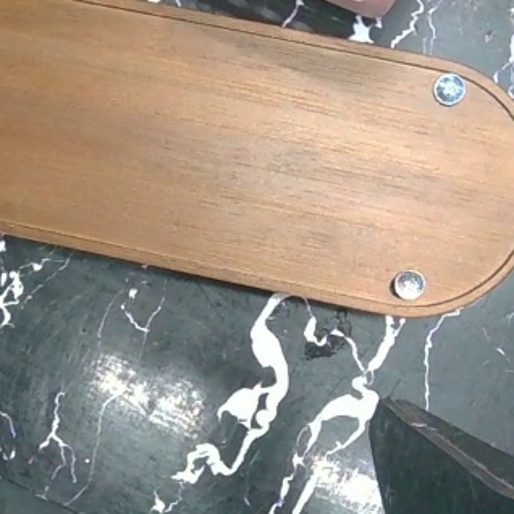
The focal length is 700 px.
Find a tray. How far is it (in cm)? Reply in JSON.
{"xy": [160, 130], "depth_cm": 27.6}
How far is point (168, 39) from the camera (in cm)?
27.3
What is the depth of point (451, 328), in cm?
30.2
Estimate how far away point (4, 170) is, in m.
0.28
